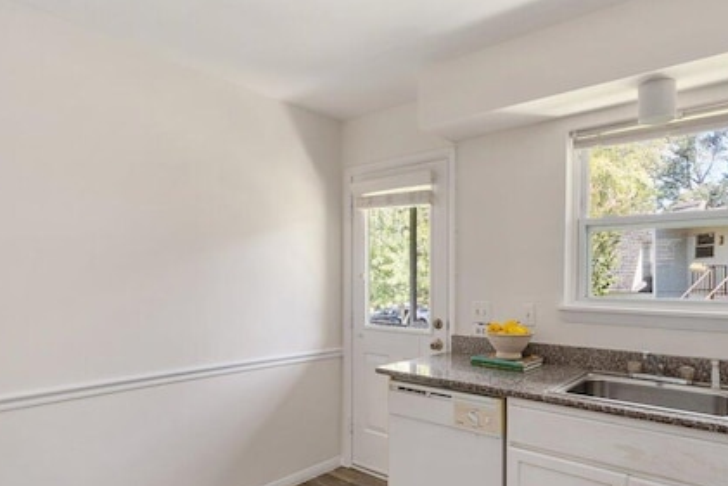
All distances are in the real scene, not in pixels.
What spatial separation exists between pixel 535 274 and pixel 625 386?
73 cm

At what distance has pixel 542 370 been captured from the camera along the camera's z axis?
2.24 metres

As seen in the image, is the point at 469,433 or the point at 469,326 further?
the point at 469,326

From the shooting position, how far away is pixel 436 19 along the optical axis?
224 cm

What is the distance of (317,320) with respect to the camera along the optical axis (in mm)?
3417

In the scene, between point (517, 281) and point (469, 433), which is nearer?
point (469, 433)

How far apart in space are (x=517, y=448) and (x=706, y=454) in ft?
2.23

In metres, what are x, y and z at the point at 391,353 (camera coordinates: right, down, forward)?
(0.20, 0.77, 3.26)

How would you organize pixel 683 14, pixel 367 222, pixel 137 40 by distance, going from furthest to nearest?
pixel 367 222
pixel 137 40
pixel 683 14

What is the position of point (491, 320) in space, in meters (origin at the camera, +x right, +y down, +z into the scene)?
(0.76, 0.46, 2.71)

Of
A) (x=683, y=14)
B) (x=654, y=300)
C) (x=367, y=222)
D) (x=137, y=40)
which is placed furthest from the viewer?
(x=367, y=222)

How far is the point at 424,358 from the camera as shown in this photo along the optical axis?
8.67ft

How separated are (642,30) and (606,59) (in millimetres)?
165

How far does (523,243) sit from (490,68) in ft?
3.02

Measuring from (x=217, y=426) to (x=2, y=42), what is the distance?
208 cm

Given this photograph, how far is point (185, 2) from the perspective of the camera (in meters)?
2.23

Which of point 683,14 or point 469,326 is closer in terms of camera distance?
point 683,14

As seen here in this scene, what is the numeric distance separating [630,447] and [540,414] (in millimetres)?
343

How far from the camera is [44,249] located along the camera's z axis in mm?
2306

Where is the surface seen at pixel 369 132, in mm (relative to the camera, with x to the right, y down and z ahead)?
(60, -772, 3502)

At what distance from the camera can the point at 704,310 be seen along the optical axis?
1969 millimetres

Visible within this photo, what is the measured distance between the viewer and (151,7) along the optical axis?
2.28m

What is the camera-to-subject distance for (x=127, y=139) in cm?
261
